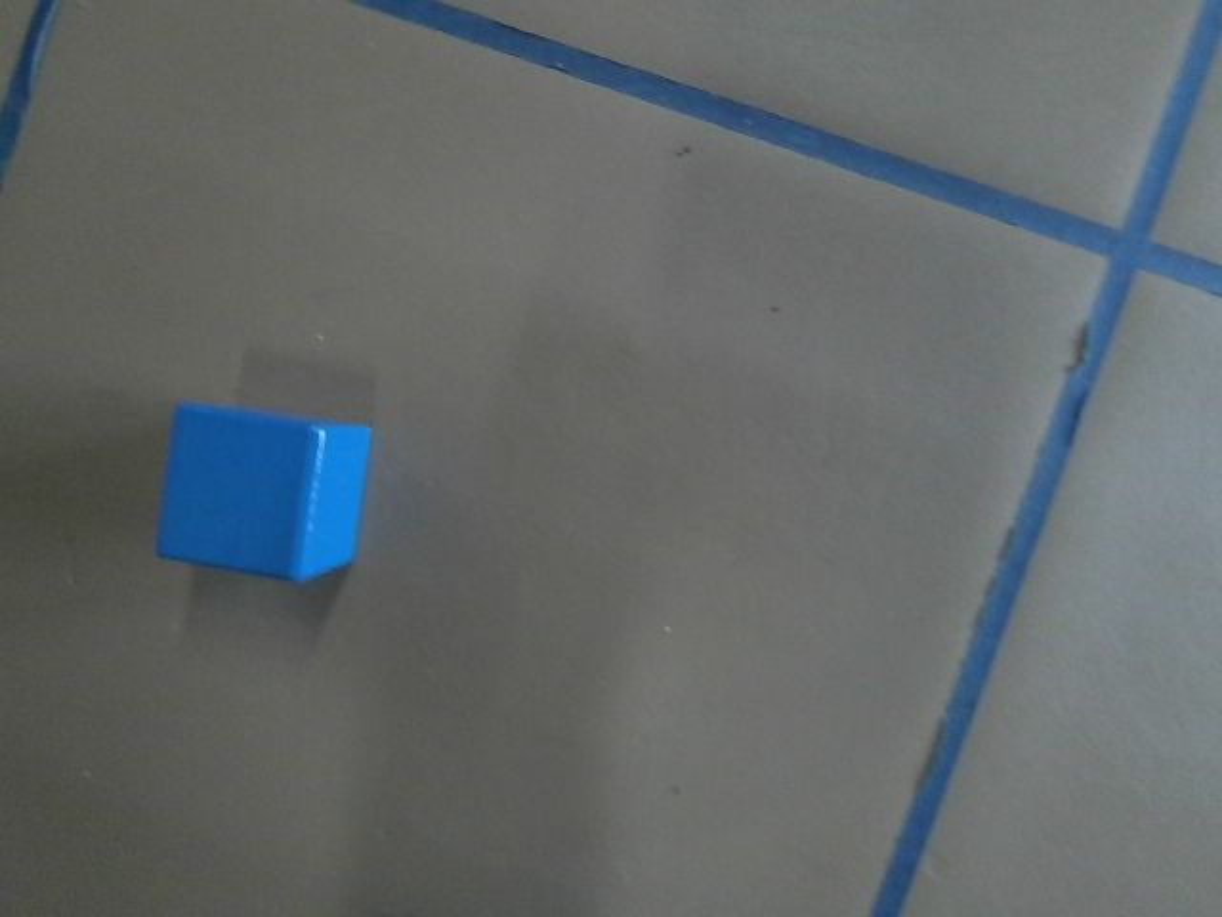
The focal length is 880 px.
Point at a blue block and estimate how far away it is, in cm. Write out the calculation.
Position in the image: (264, 488)
Opposite edges: (166, 479), (359, 507)
Size in the image = sqrt((359 - 166)**2 + (507 - 479)**2) = 195 px
True size ~ 6.3 cm
Depth = focal length * true size / size in the image = 880 * 6.3 / 195 = 28.4 cm
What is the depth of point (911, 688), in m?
0.32
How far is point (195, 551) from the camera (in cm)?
27.7
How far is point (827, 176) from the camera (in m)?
0.31
